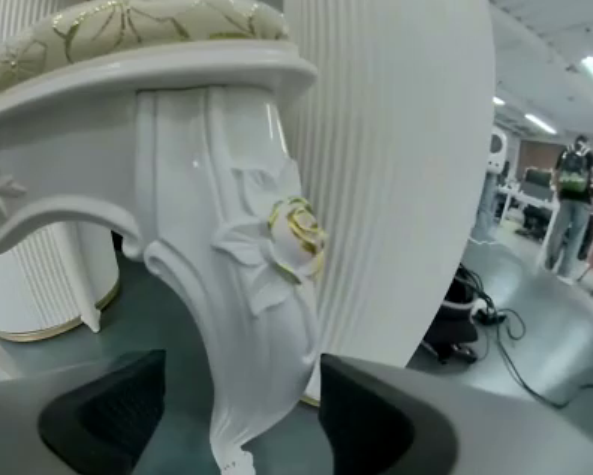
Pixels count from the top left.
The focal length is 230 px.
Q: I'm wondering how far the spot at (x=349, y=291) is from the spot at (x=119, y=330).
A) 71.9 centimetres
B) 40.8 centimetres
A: B
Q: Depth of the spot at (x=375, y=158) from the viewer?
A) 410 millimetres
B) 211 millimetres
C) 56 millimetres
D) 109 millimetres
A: B
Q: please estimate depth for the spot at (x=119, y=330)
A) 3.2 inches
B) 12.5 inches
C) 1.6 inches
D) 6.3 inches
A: B
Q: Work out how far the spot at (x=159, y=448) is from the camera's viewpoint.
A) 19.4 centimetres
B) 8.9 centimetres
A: A
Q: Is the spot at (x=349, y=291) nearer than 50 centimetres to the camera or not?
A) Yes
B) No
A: A
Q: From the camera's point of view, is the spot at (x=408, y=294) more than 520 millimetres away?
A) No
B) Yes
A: A
